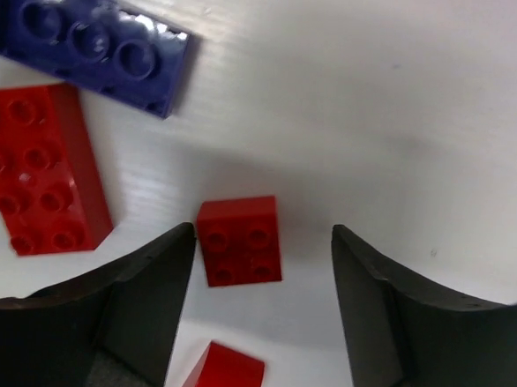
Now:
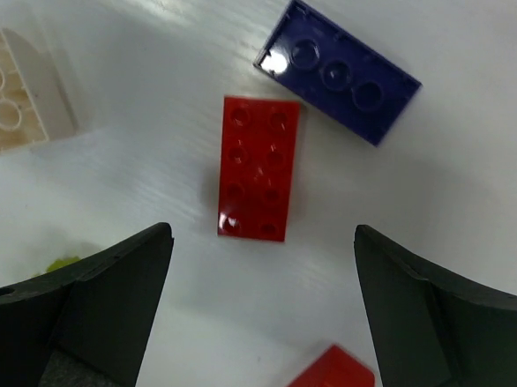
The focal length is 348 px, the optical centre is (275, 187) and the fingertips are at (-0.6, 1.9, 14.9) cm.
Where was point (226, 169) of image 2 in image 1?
out of view
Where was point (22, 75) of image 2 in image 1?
out of view
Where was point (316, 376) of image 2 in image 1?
[195, 380]
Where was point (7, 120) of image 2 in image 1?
out of view
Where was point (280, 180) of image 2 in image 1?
[53, 182]
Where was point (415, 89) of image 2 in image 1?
[185, 38]
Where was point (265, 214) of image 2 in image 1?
[53, 225]
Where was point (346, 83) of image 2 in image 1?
[103, 49]
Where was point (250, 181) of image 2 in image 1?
[20, 191]
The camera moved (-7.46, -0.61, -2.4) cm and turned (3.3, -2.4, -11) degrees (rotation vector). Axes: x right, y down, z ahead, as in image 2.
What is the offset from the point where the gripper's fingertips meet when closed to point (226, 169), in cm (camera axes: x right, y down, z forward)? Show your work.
In image 1: out of view, so can't triangulate
Estimated depth ~ 15.0 cm
Right of the camera = (x - centre x) * depth / focal length = (226 - 275) * 15.0 / 348 = -2.1 cm
Down from the camera = (y - centre y) * depth / focal length = (169 - 187) * 15.0 / 348 = -0.8 cm
Offset = (right, down, depth) - fingertips = (-2.1, -0.8, 15.0) - (-0.6, 1.9, 14.9) = (-1.5, -2.7, 0.1) cm
Would closing now pinch that exact spot? no
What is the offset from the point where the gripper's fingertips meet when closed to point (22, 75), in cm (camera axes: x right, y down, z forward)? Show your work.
In image 1: out of view, so can't triangulate
Estimated depth ~ 14.1 cm
Right of the camera ~ -10.4 cm
Down from the camera ~ -4.6 cm
Offset = (right, down, depth) - fingertips = (-10.4, -4.6, 14.1) - (-0.6, 1.9, 14.9) = (-9.8, -6.5, -0.8) cm
Would closing now pinch that exact spot? no
